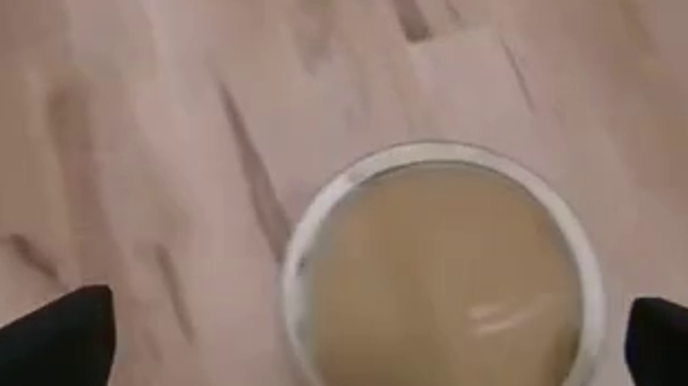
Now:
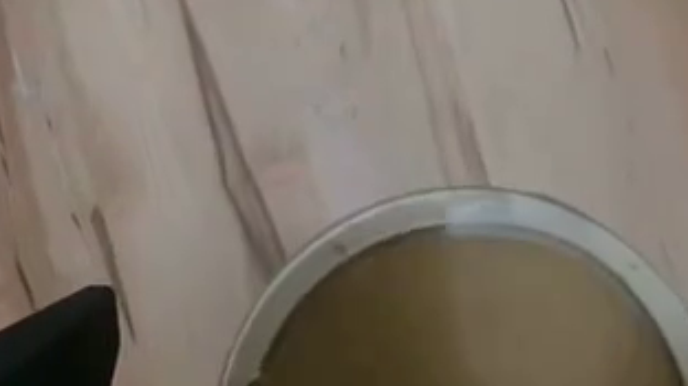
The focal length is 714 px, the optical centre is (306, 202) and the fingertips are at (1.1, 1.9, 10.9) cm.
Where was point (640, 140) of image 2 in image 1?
[588, 171]
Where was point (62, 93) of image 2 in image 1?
[133, 160]
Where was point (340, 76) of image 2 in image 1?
[348, 134]
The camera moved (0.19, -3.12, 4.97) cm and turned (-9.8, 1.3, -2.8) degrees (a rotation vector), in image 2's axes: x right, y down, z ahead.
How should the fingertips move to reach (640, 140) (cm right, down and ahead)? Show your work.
In image 1: (588, 171)
Lens distortion: small
Corrected for the turn = (588, 171) rotated by (9.8, -1.3, 2.8) degrees = (579, 61)
Parallax in y = 61 - 140 = -79 px
Pixels from centre = 61 - 202 = -141 px
Depth = (focal length * move down - pixels from centre * move ahead) / parallax = (714 * (-3.12) - (-141) * 4.97) / (-79) = (-2227.68 - (-700.77)) / (-79) = -1526.91 / (-79) = 19.3 cm
Right of the camera = (x - centre x) * depth / focal length = (640 - 306) * 19.3 / 714 = 9.0 cm
Down from the camera = (y - centre y) * depth / focal length = (140 - 202) * 19.3 / 714 = -1.7 cm
From the fingertips = (right, down, depth) - fingertips = (9.0, -1.7, 19.3) - (1.1, 1.9, 10.9) = (7.9, -3.6, 8.4) cm
Would closing now pinch that exact spot? no
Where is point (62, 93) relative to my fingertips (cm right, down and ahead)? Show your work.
In image 1: (133, 160)
Lens distortion: small
Corrected for the turn = (133, 160) rotated by (9.8, -1.3, 2.8) degrees = (116, 25)
Parallax in y = 25 - 93 = -68 px
Pixels from centre = 25 - 202 = -177 px
Depth = (focal length * move down - pixels from centre * move ahead) / parallax = (714 * (-3.12) - (-177) * 4.97) / (-68) = (-2227.68 - (-879.69)) / (-68) = -1347.99 / (-68) = 19.8 cm
Right of the camera = (x - centre x) * depth / focal length = (62 - 306) * 19.8 / 714 = -6.8 cm
Down from the camera = (y - centre y) * depth / focal length = (93 - 202) * 19.8 / 714 = -3.0 cm
From the fingertips = (right, down, depth) - fingertips = (-6.8, -3.0, 19.8) - (1.1, 1.9, 10.9) = (-7.9, -4.9, 8.9) cm
Would closing now pinch that exact spot? no
